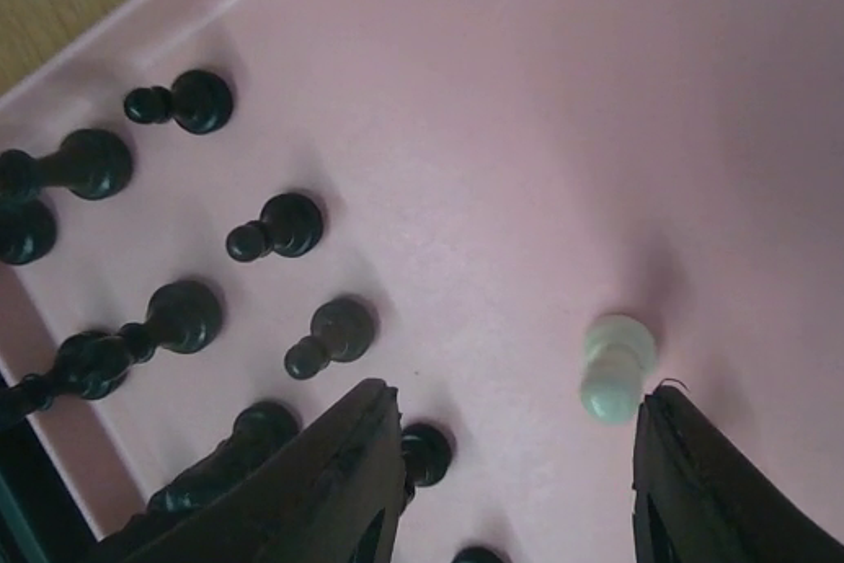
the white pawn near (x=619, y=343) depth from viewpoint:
14.0 centimeters
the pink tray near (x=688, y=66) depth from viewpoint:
13.0 centimeters
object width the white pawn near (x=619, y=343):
1.3 centimeters
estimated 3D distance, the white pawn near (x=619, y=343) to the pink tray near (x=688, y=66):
6.1 centimeters
